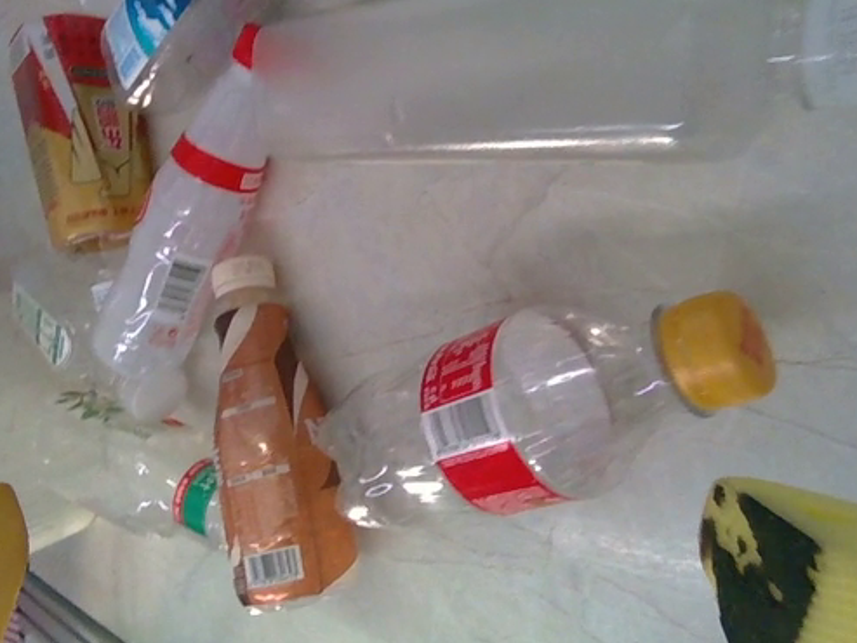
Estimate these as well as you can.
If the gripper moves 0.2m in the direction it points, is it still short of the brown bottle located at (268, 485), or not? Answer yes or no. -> No
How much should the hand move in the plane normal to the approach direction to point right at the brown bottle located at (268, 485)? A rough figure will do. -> 0.04m left, then 0.15m down
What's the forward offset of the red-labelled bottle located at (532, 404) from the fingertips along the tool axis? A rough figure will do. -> 0.09m
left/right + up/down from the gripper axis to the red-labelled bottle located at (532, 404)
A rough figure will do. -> 0.05m right, then 0.05m down
